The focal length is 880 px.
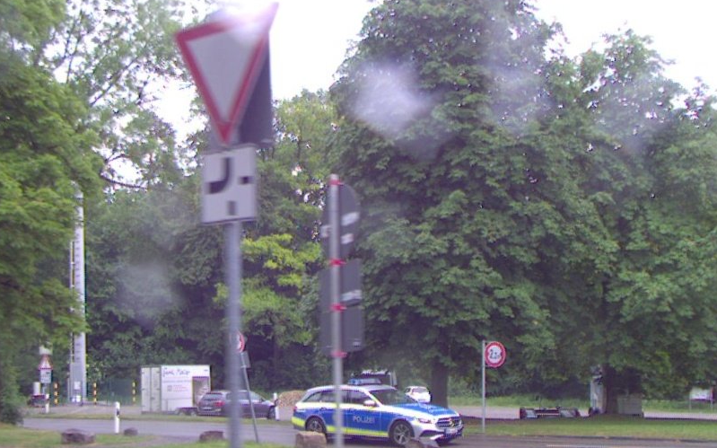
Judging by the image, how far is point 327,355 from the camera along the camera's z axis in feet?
22.5

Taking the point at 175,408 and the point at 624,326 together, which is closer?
the point at 624,326

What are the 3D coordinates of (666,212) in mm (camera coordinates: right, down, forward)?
(10944, -273, 33561)

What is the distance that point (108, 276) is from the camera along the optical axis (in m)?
73.9

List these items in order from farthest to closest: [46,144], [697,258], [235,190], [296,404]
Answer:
[697,258] → [296,404] → [46,144] → [235,190]

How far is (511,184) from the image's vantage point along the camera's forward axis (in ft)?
101

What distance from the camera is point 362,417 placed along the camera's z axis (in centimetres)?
2225

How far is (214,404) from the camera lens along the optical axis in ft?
127

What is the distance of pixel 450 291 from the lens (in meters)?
29.3

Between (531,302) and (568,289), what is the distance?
689cm

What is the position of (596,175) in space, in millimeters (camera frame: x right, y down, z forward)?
(9334, -1729, 36980)

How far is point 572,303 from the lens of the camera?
3411 cm

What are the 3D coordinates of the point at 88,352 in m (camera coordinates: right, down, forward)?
(-22.49, 10.12, 71.13)

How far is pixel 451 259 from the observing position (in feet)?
93.9

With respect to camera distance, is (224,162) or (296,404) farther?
(296,404)

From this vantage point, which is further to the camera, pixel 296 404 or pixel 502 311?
pixel 502 311

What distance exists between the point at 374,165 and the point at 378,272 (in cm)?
539

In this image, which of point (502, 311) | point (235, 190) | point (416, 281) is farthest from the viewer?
point (502, 311)

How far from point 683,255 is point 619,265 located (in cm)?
216

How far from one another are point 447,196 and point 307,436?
38.1 feet

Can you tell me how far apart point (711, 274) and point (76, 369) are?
154ft

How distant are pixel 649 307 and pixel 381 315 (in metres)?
8.87

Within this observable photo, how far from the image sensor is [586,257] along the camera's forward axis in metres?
37.3
